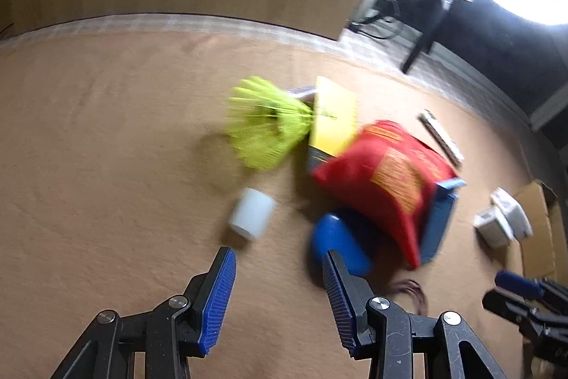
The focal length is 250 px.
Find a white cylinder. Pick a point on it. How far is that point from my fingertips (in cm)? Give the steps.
Where the fingertips would meet: at (277, 254), depth ~ 13.1 cm
White cylinder: at (249, 218), depth ~ 15.6 cm
Ahead = object depth - fingertip depth = 15.6 - 13.1 = 2.5 cm
Right of the fingertips ~ -1.8 cm
Down from the fingertips ~ -1.6 cm
Distance = sqrt(ahead**2 + right**2 + down**2) = sqrt(2.5**2 + (-1.8)**2 + (-1.6)**2) = 3.5 cm
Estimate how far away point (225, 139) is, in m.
0.187
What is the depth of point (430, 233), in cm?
17.0
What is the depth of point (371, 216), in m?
0.162
